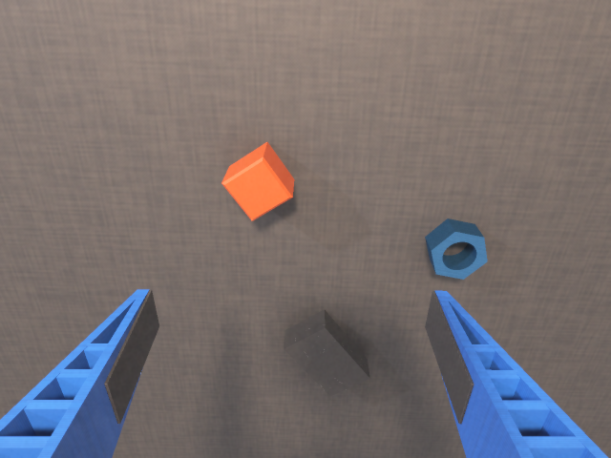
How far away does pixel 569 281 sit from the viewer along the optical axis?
0.294m

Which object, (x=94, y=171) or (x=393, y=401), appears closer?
(x=94, y=171)

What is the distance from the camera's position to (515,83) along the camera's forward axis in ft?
0.755

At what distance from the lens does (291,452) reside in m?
0.393

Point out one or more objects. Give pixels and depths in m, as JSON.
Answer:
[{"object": "block", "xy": [259, 181], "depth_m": 0.230}, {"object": "nut", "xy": [462, 259], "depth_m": 0.277}]

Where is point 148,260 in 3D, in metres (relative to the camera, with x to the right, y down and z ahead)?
(-0.106, 0.022, 0.290)

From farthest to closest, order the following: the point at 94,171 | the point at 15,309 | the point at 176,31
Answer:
the point at 15,309 → the point at 94,171 → the point at 176,31

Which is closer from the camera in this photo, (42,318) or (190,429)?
(42,318)

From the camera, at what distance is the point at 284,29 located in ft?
0.717

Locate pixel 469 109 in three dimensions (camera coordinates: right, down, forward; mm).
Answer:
(91, -66, 237)

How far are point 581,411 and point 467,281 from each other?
7.09 inches

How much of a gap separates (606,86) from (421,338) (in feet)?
0.649

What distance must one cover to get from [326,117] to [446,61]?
2.73 inches

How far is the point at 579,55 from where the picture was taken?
22.3cm

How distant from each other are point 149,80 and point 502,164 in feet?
0.677

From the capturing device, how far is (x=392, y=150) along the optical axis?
24.9 cm

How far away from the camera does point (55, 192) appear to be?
26.6 centimetres

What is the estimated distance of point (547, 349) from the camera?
326 mm
